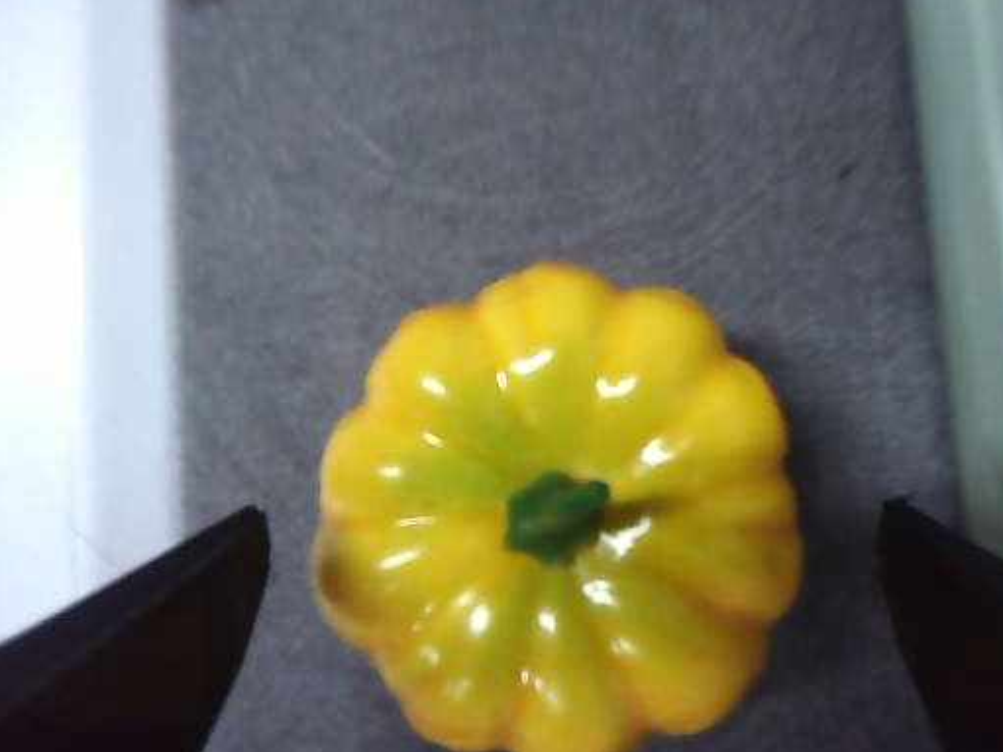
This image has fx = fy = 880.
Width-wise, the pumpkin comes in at 71 mm.
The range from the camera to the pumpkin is 118 mm.
